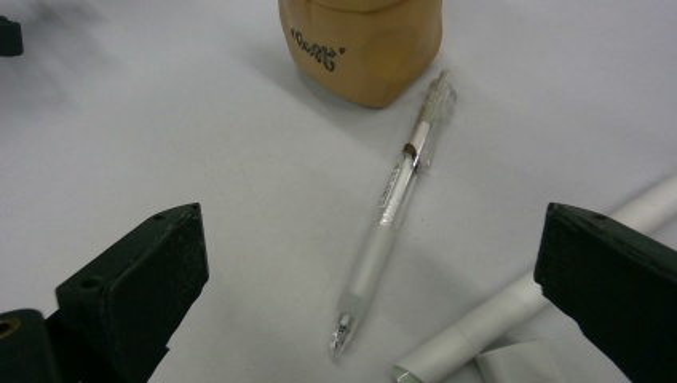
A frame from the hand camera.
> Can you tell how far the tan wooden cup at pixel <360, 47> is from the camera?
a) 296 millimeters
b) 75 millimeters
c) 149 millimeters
c) 149 millimeters
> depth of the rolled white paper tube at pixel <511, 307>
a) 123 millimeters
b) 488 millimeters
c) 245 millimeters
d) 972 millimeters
a) 123 millimeters
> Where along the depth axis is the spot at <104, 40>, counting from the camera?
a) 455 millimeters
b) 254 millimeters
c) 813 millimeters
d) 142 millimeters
b) 254 millimeters
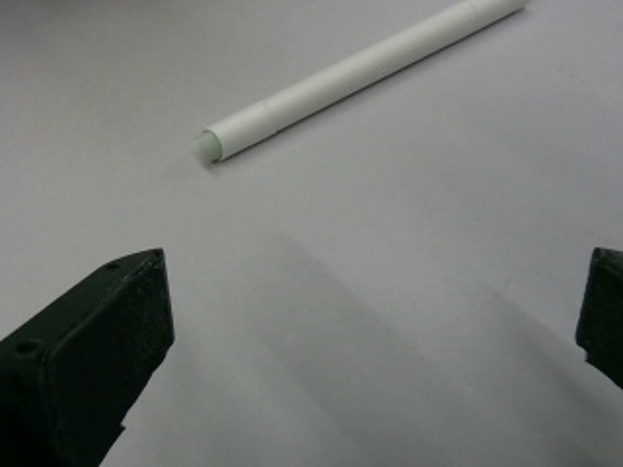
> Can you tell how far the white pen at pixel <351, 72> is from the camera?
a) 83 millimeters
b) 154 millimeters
b) 154 millimeters
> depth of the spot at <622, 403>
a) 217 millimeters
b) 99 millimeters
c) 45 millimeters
b) 99 millimeters
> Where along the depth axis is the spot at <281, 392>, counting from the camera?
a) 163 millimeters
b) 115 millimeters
b) 115 millimeters
